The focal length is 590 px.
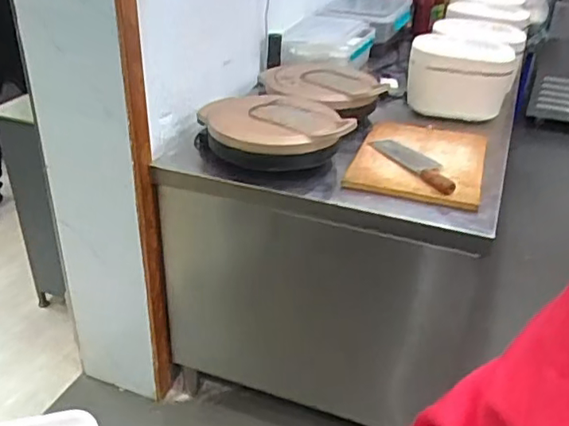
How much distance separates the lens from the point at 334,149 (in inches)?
57.91

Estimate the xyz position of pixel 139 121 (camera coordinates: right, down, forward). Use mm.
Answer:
(-335, -213, 1354)

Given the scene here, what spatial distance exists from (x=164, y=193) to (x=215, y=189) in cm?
13.6

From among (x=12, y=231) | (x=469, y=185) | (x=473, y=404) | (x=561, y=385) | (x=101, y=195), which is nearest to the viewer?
(x=561, y=385)

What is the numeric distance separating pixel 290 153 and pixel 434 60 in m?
0.721

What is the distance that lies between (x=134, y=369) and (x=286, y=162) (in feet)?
2.851

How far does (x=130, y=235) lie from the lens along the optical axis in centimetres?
153.0

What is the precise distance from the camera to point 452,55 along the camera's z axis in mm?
1892

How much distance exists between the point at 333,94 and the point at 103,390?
1.194 m

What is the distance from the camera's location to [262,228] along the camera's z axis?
4.593 ft

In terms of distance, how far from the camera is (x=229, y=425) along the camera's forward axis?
1770mm

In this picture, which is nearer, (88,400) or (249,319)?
(249,319)

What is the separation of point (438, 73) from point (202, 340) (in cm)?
107.5

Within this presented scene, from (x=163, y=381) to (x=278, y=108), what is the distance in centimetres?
91.7

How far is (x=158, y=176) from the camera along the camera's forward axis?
4.670 ft

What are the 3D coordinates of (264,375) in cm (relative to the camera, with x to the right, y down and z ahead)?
(-5.5, 44.9, 162.2)

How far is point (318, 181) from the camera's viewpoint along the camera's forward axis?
141.2 cm

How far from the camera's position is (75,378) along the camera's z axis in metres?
1.926

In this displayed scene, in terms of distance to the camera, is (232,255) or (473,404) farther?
(232,255)

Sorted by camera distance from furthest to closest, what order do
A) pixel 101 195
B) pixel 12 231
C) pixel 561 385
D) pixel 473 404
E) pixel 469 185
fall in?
pixel 12 231 > pixel 101 195 > pixel 469 185 > pixel 473 404 > pixel 561 385

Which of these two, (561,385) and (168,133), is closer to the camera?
(561,385)

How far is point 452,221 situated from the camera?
1.273 m

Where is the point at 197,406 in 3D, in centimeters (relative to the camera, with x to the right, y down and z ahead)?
(-27.2, 60.8, 184.2)
